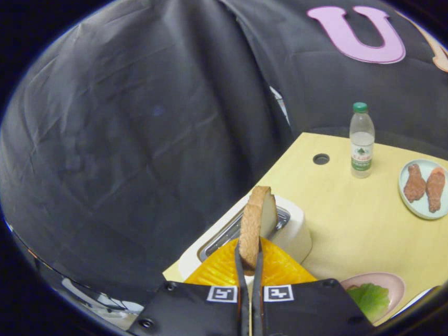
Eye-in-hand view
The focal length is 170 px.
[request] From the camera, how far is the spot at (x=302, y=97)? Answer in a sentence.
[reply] The spot at (x=302, y=97) sits about 56.0 cm away.
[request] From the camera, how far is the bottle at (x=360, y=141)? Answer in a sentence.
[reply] The bottle at (x=360, y=141) sits about 28.1 cm away.
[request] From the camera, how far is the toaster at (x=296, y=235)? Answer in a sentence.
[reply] The toaster at (x=296, y=235) sits about 18.7 cm away.
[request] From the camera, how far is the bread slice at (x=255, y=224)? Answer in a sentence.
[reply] The bread slice at (x=255, y=224) sits about 11.6 cm away.
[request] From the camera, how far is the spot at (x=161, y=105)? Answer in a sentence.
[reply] The spot at (x=161, y=105) sits about 49.5 cm away.
